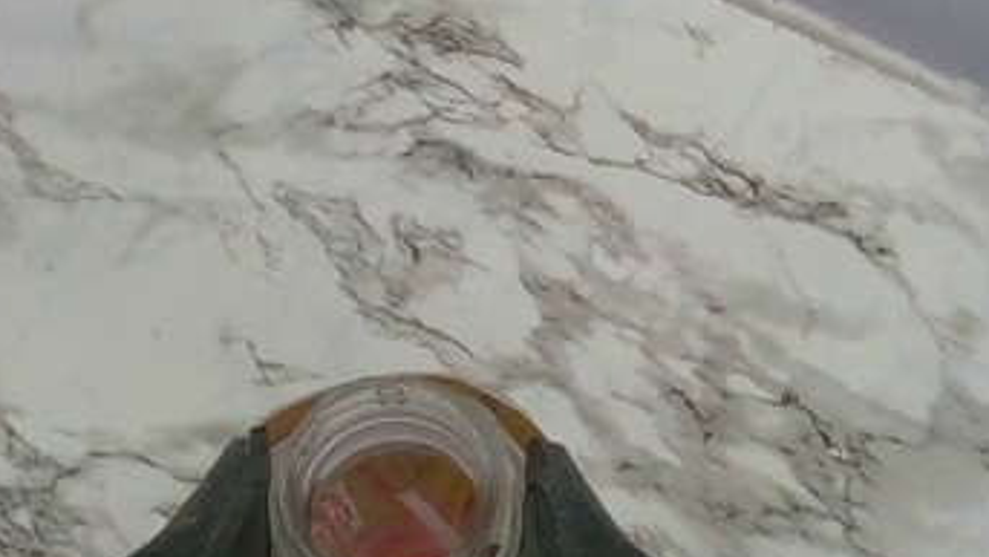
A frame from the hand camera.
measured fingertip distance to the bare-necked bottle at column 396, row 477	10mm
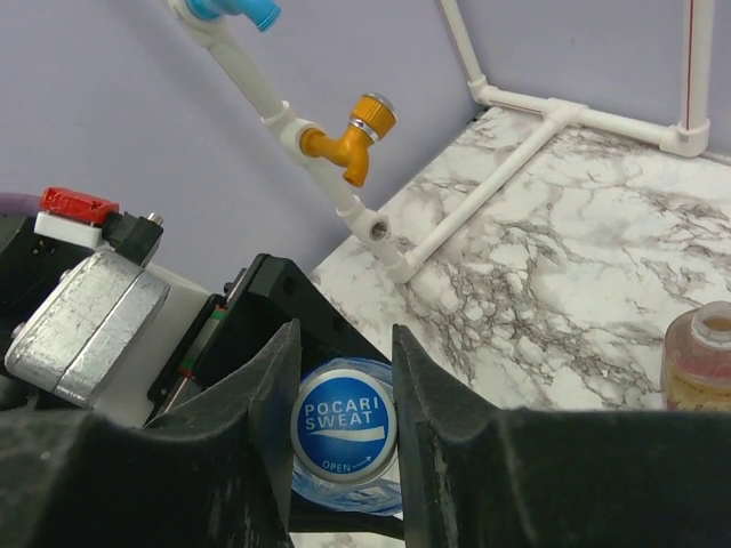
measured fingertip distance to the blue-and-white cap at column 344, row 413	35mm
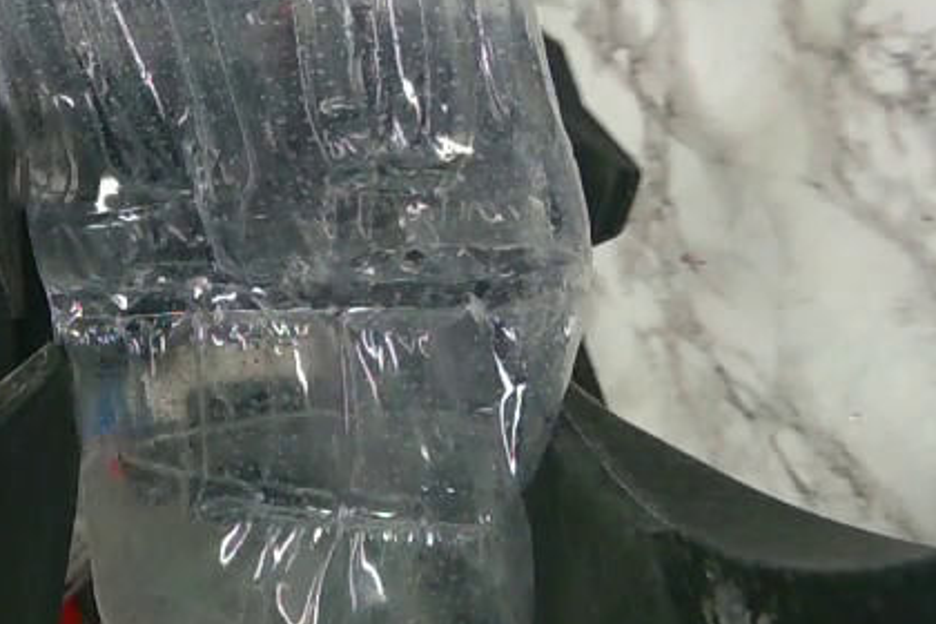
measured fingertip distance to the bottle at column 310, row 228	43mm
